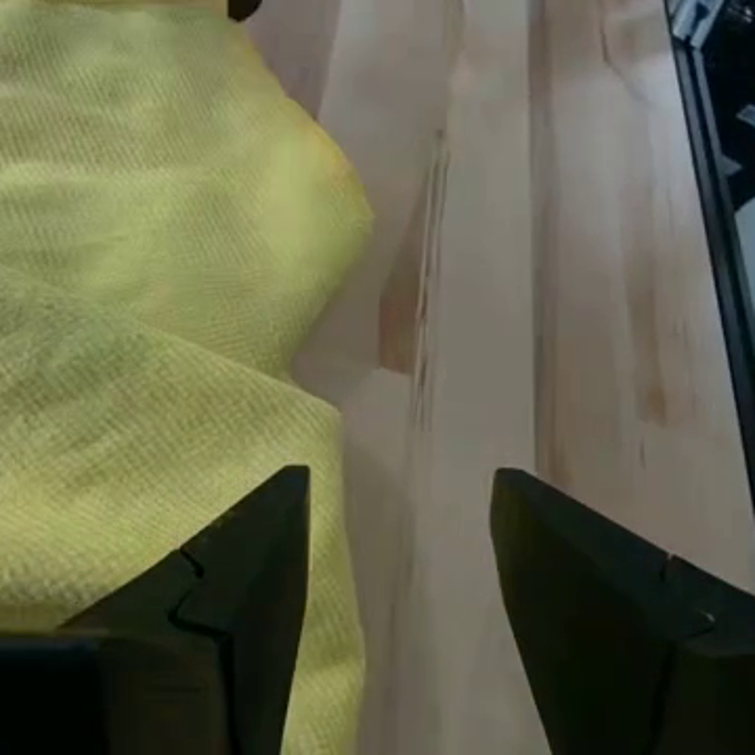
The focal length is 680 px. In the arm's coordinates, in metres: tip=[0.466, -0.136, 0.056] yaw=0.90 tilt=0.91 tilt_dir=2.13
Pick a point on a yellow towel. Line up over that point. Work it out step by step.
Yellow towel: at (22, 217)
Going straight down, the gripper lands at: (285, 584)
Gap right in the picture: about -0.077 m
Gap up in the picture: about 0.084 m
Picture right, in the arm's axes = (cos(yaw), sin(yaw)) = (cos(0.90), sin(0.90)) = (0.622, 0.783)
Picture up, in the arm's axes = (-sin(yaw), cos(yaw)) = (-0.783, 0.622)
Move = gap right * picture right + gap up * picture up = -0.077 * (0.622, 0.783) + 0.084 * (-0.783, 0.622) = (-0.114, -0.008) m
Target = tip + move = (0.466, -0.136) + (-0.114, -0.008) = (0.352, -0.144) m
Length of the move = sqrt((-0.114)^2 + (-0.008)^2) = 0.114 m
Lined up to begin with (within 0.02 m)? 0.114 >= 0.02, so no
